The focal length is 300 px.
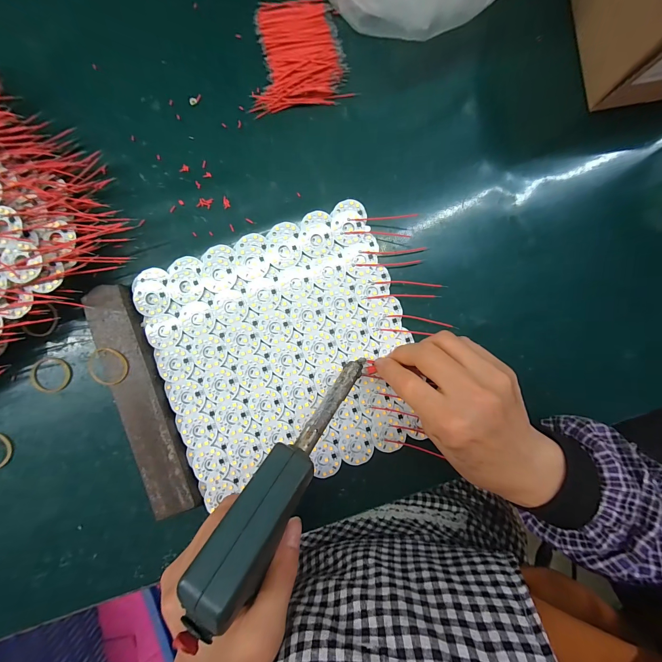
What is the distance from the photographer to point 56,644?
755mm

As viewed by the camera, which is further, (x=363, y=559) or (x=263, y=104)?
(x=263, y=104)

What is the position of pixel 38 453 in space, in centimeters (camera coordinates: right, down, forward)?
(-25.6, 10.6, 26.1)

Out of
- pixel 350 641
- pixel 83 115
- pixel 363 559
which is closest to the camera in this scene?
pixel 350 641

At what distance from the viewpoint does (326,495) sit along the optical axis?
0.871 ft

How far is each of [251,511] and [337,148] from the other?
0.962 feet

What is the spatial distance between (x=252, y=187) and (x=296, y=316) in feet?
0.413

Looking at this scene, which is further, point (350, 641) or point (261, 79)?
point (261, 79)

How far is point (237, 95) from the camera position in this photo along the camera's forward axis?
0.897 feet

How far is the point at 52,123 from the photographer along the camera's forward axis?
0.826 ft

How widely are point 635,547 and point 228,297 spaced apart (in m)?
0.352

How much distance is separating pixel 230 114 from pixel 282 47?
74 millimetres

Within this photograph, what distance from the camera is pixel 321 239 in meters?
0.270

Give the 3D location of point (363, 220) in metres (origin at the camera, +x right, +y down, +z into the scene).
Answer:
(0.030, -0.101, 0.272)

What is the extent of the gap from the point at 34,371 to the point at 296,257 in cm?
25.0

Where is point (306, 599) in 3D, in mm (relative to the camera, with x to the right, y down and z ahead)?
(-17, 187, 208)

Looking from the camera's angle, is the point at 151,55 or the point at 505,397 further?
the point at 151,55

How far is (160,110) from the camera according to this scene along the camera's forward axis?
10.74 inches

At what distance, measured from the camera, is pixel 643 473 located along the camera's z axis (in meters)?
0.212

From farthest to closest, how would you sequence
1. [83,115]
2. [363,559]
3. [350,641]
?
1. [83,115]
2. [363,559]
3. [350,641]

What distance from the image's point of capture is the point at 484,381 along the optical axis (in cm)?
19.2

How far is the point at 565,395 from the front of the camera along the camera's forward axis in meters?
0.276

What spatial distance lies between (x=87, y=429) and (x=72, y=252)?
0.152 meters
